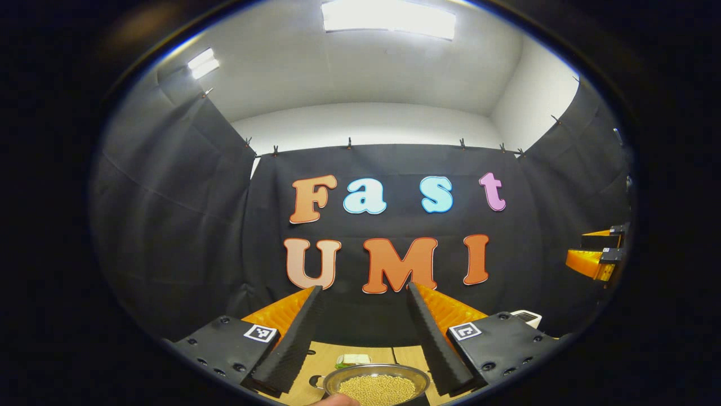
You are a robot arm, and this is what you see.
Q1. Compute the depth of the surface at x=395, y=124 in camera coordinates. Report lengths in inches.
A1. 46.4

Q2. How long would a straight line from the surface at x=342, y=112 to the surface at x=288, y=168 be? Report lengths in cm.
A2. 86.0

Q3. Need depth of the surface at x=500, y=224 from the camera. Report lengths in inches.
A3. 21.3

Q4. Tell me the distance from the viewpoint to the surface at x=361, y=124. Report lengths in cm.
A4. 118.2

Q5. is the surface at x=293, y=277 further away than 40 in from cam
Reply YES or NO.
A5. NO

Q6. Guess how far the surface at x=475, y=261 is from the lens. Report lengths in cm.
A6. 50.4

